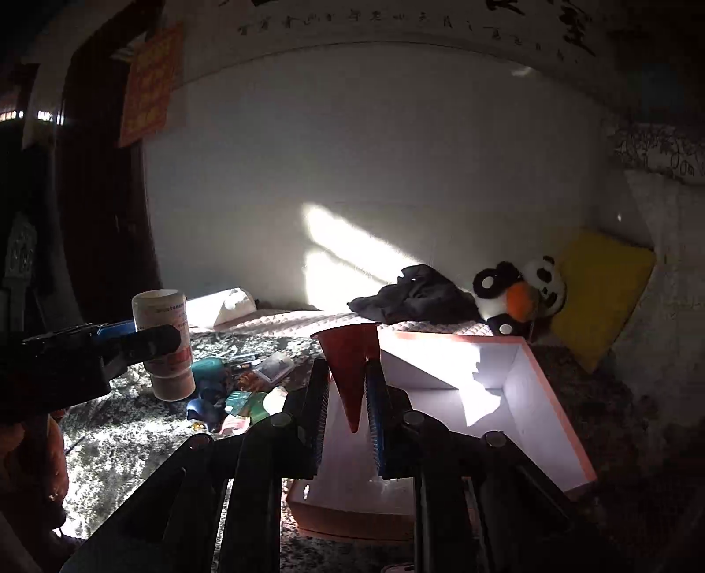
Is the red cone at pixel x=348, y=366 or the panda plush at pixel x=522, y=293 the nearer one?
Answer: The red cone
How much distance separates the camera from the pink box at pixel x=560, y=410? Answer in centimeters.
Answer: 27 centimeters
Which object lies further away from the lens, the point at x=256, y=399 or the point at x=240, y=255?
Answer: The point at x=240, y=255
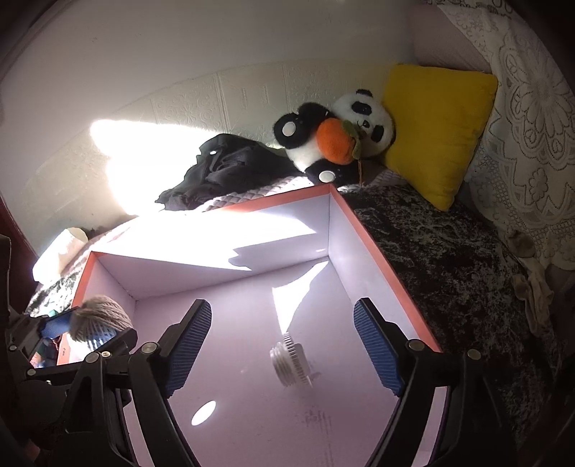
Is the box floor at pixel x=251, y=414 or the yellow pillow at pixel x=434, y=128 the nearer one?
Answer: The box floor
How much distance separates the camera from the panda plush at pixel x=338, y=140? Answer in centimeters.
Answer: 41 centimeters
Which object lies further away from the lens, the point at x=115, y=108 or the point at x=310, y=282?
Answer: The point at x=115, y=108
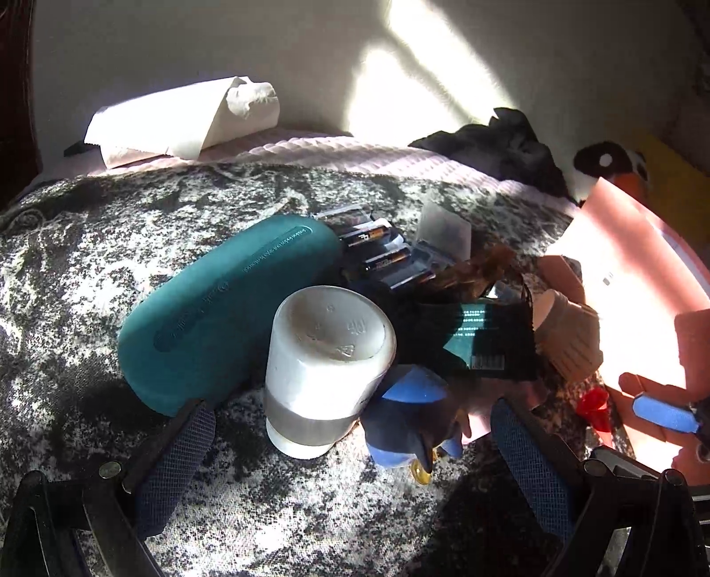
Is the white cylindrical plastic bottle at pixel x=328, y=368 or the mottled black-and-white bedspread at pixel x=89, y=266 the nearer one?
Answer: The white cylindrical plastic bottle
How much distance separates the camera from the point at x=273, y=63? Answer in centimeters.
Answer: 42 centimeters
Which object lies further away from the lens, the point at x=290, y=547 or the point at x=491, y=441?
Answer: The point at x=491, y=441
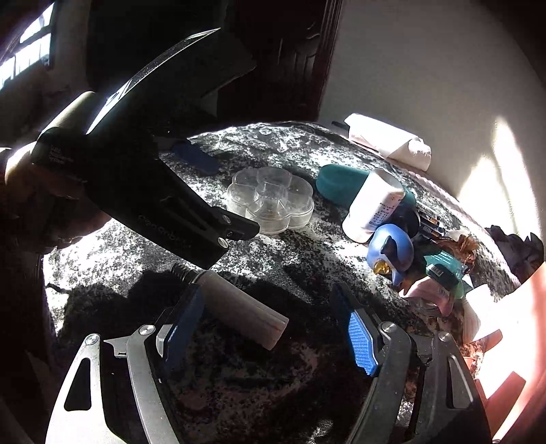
Is the point at x=270, y=245 or the grey ribbed stick at pixel x=239, y=311 the nearer one?
Answer: The grey ribbed stick at pixel x=239, y=311
How much distance separates the camera from the point at x=138, y=311? Answer in centimeters.
Answer: 14 centimeters
Which object lies further away from the lens, the point at x=414, y=220 or the point at x=201, y=243?
Answer: The point at x=414, y=220
